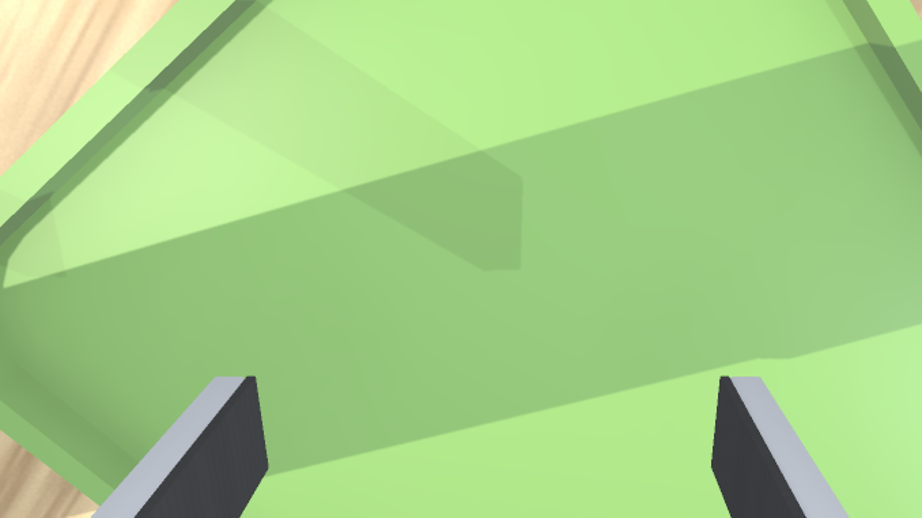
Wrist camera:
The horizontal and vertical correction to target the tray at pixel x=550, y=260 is 12 mm right and 21 mm up.
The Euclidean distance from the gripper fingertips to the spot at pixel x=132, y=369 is 91 mm.
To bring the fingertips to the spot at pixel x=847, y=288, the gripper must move 81 mm right, 13 mm up and 33 mm forward.
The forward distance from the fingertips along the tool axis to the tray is 32 mm.
